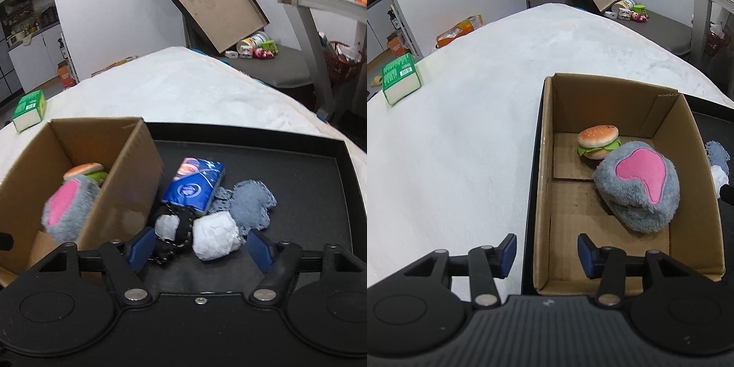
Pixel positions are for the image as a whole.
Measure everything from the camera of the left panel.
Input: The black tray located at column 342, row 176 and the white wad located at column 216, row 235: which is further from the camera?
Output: the black tray
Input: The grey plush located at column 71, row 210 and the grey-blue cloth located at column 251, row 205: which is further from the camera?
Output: the grey-blue cloth
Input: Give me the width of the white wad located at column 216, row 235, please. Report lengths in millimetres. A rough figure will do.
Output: 42 mm
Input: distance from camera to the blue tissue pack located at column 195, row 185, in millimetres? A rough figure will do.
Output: 225 mm
